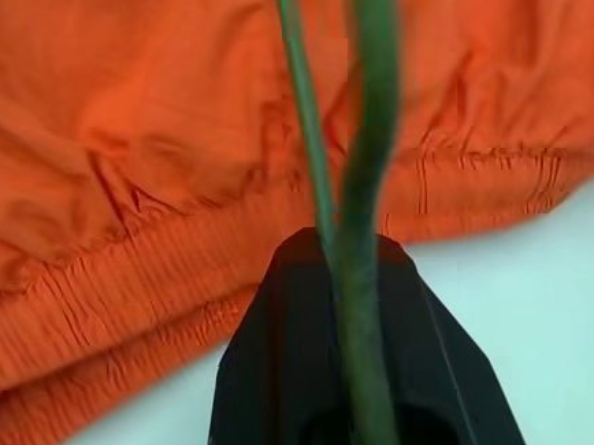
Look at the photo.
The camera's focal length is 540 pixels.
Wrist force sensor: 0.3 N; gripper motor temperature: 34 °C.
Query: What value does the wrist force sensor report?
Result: 0.3 N
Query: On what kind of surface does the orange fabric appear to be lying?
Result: The orange fabric appears to be lying on a plain, pale bluish-white surface.
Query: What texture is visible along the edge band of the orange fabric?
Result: The band is gathered into many fine, closely spaced ridges.
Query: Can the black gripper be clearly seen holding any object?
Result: No, the gripper cannot be clearly seen holding anything, although its tip overlaps the edge of the orange fabric in view.
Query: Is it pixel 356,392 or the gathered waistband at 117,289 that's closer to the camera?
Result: Pixel 356,392 is closer to the camera.
